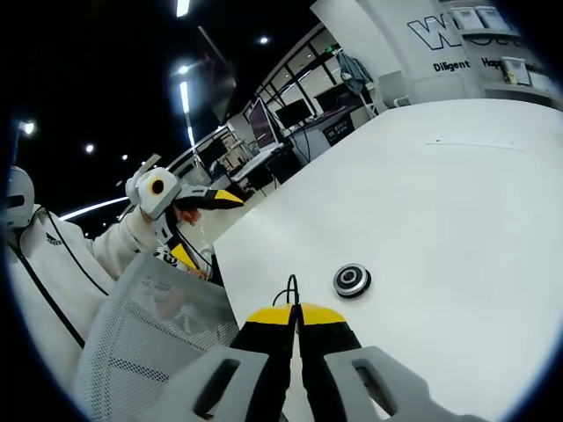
Looking at this photo, is point [204, 287] or point [223, 262] farther from where the picture was taken? Tell me briefly.
Answer: Farther: point [223, 262]
Looking at this photo, is point [363, 218] or point [360, 338] farther from where the picture was taken? Tell me briefly.
Answer: Farther: point [363, 218]
Looking at this photo, is point [396, 308] or point [336, 238] farther from where the picture was taken? Tell me briefly.
Answer: Farther: point [336, 238]
Find the depth of point [340, 174]. Give it in inches. Tell me briefly.
Answer: 19.2 in.
Give me the direct distance from point [363, 218] to point [396, 308]. Give it in inches. Tell me briefly.
Answer: Straight line: 6.8 in.
